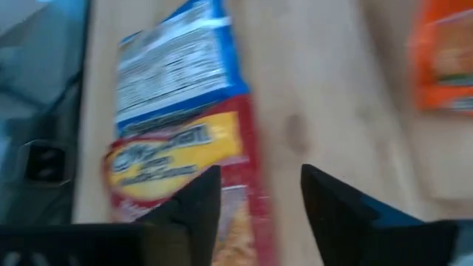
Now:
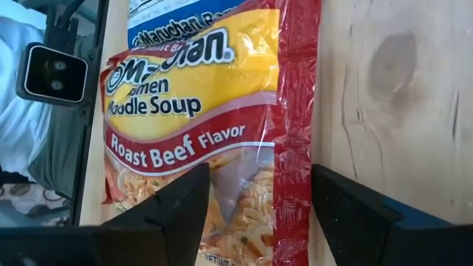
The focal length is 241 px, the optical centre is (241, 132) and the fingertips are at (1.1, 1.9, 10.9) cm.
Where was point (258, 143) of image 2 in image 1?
[235, 187]
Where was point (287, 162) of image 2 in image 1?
[253, 195]
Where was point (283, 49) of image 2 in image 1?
[243, 133]
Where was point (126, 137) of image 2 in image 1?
[141, 198]
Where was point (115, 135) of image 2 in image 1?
[129, 200]
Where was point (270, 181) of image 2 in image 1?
[245, 208]
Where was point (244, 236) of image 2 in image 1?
[234, 247]
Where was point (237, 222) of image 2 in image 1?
[229, 239]
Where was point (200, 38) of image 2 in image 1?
[187, 129]
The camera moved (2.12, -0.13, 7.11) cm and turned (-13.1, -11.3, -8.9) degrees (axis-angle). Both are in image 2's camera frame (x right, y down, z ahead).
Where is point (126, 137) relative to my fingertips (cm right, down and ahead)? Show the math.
Same point in image 1: (141, 198)
Lens distortion: small
With the camera's turn undone = (141, 198) rotated by (13.1, 11.3, 8.9) degrees = (191, 128)
Disparity in x = 191 - 126 = 65 px
Pixels from centre = 191 - 241 = -50 px
Depth = (focal length * move right - pixels from centre * move ahead) / disparity = (241 * 2.12 - (-50) * 7.11) / 65 = (510.92 - (-355.5)) / 65 = 866.42 / 65 = 13.3 cm
Right of the camera = (x - centre x) * depth / focal length = (126 - 241) * 13.3 / 241 = -6.3 cm
Down from the camera = (y - centre y) * depth / focal length = (137 - 132) * 13.3 / 241 = 0.3 cm
From the fingertips = (right, down, depth) - fingertips = (-6.3, 0.3, 13.3) - (1.1, 1.9, 10.9) = (-7.4, -1.6, 2.4) cm
Would the fingertips close on that exact spot? no
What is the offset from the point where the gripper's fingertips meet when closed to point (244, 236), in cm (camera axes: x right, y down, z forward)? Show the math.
Same point in image 1: (234, 247)
Lens distortion: small
With the camera's turn undone = (234, 247) rotated by (13.1, 11.3, 8.9) degrees = (268, 187)
Disparity in y = 187 - 236 = -49 px
Pixels from centre = 187 - 132 = 55 px
Depth = (focal length * move down - pixels from centre * move ahead) / disparity = (241 * (-0.13) - 55 * 7.11) / (-49) = (-31.33 - 391.05) / (-49) = -422.38 / (-49) = 8.6 cm
Right of the camera = (x - centre x) * depth / focal length = (244 - 241) * 8.6 / 241 = 0.1 cm
Down from the camera = (y - centre y) * depth / focal length = (236 - 132) * 8.6 / 241 = 3.7 cm
From the fingertips = (right, down, depth) - fingertips = (0.1, 3.7, 8.6) - (1.1, 1.9, 10.9) = (-1.0, 1.8, -2.3) cm
Would the fingertips close on that exact spot? maybe
